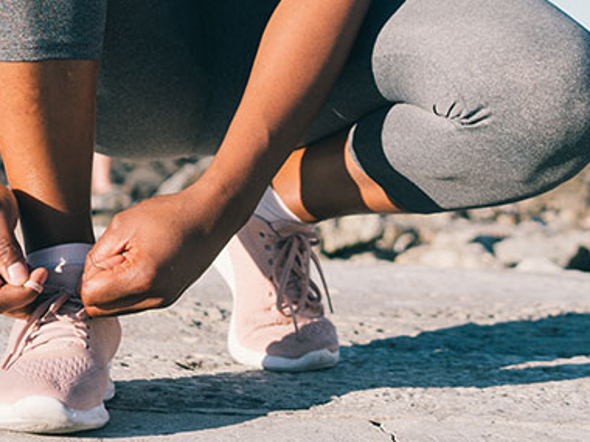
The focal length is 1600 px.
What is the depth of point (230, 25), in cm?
140.2
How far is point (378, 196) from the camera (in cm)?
136.2
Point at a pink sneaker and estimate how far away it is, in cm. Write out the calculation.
Location: (277, 298)
Edges: (256, 216), (295, 371)
Span in pixels = √((295 - 256)² + (371 - 216)²) = 160 px
Actual span ≈ 14.0 cm
Depth = focal length × actual span / span in pixels = 1600 × 14.0 / 160 = 140.0 cm
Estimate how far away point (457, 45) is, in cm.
125.5
